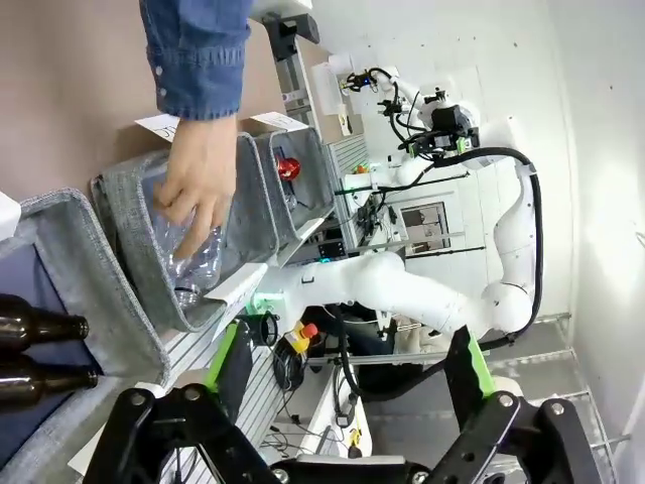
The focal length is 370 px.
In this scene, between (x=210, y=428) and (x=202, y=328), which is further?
(x=202, y=328)

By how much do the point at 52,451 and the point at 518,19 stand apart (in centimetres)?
377.6

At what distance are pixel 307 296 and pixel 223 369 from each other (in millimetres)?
841

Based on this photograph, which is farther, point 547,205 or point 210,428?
point 547,205

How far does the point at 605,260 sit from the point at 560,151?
110.2cm

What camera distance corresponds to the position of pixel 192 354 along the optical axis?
28.93 inches

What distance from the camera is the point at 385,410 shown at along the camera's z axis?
3.085 m

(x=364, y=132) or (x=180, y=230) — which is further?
(x=364, y=132)

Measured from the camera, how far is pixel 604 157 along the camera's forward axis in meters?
2.196

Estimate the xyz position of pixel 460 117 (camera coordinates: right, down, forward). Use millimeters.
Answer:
(285, -270, 691)

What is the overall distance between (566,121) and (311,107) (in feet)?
8.299

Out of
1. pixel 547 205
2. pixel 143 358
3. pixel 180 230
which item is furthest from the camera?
pixel 547 205

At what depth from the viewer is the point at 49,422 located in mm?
271

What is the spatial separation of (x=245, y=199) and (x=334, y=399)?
2.576 feet

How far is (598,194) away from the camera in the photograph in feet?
7.881

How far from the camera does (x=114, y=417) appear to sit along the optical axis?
0.082m

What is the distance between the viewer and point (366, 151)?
276.3 centimetres

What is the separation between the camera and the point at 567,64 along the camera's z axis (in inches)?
96.42

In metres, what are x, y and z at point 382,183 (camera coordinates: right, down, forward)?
(0.333, -0.360, 2.007)

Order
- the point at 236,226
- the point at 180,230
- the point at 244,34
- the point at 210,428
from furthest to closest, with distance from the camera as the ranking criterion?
the point at 236,226, the point at 180,230, the point at 244,34, the point at 210,428

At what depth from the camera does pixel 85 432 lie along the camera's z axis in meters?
0.286

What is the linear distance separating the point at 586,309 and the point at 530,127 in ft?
5.861

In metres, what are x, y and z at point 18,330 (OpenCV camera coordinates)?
(-0.273, 0.074, 0.239)
